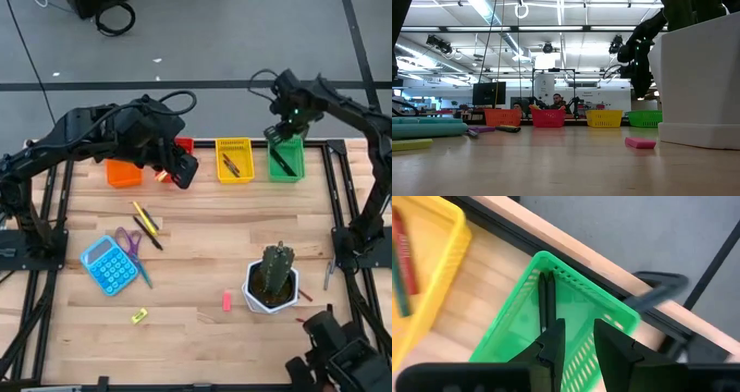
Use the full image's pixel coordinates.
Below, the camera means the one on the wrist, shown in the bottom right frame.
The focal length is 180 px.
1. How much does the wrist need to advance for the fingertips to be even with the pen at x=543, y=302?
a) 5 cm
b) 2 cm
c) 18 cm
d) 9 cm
d
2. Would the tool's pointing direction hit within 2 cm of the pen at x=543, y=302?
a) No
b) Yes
a
